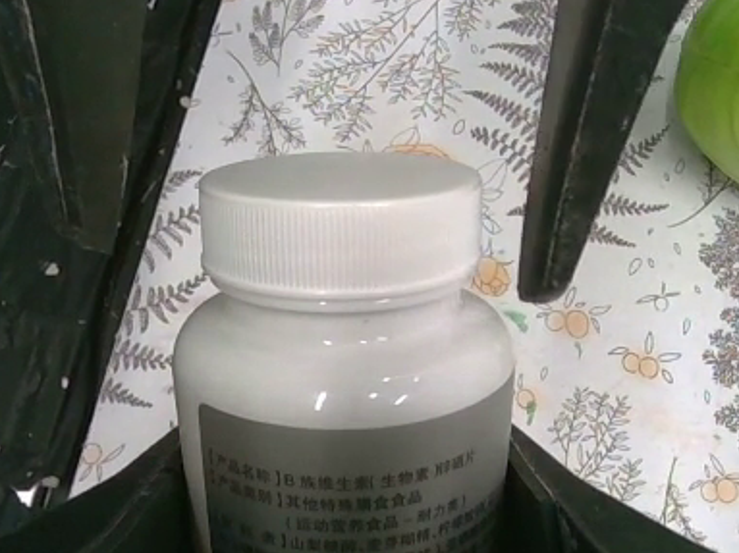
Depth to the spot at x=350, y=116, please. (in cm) Around 37.0 centimetres.
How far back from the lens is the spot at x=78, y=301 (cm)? Around 33.0 centimetres.
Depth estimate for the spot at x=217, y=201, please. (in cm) Around 9.5 centimetres.
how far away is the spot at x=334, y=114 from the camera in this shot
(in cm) Around 37.0 centimetres.
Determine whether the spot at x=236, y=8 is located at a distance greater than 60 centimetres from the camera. Nope.
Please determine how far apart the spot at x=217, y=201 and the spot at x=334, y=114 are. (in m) Around 0.284 metres.
